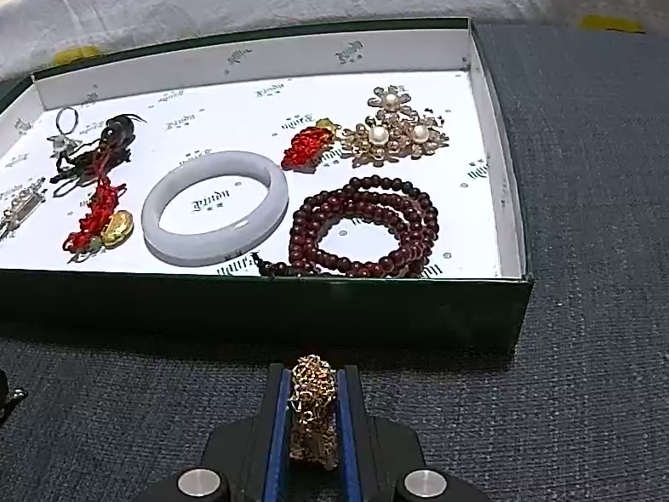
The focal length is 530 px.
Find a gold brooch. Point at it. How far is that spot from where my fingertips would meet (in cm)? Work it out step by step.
Where the fingertips would meet: at (318, 397), depth: about 12.9 cm
Gold brooch: at (312, 415), depth: about 12.5 cm
Forward = object depth - fingertip depth = 12.5 - 12.9 = -0.4 cm
Right of the fingertips: about -0.2 cm
Down from the fingertips: about 0.4 cm
Straight-line distance = sqrt(forward^2 + right^2 + down^2) = sqrt((-0.4)^2 + (-0.2)^2 + 0.4^2) = 0.6 cm
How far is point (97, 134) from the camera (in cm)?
32.0
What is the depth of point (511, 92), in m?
0.300
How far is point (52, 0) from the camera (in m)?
0.514
